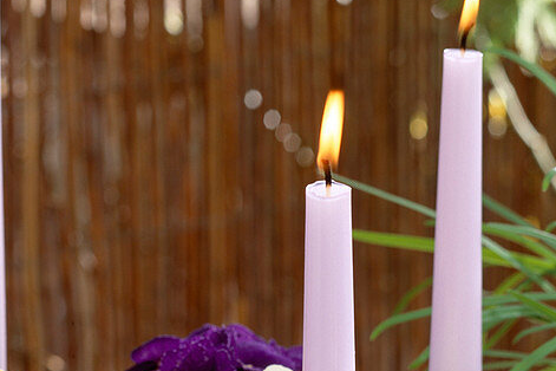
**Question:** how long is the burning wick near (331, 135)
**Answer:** 3.6 centimetres

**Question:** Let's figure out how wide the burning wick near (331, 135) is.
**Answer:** 0.7 centimetres

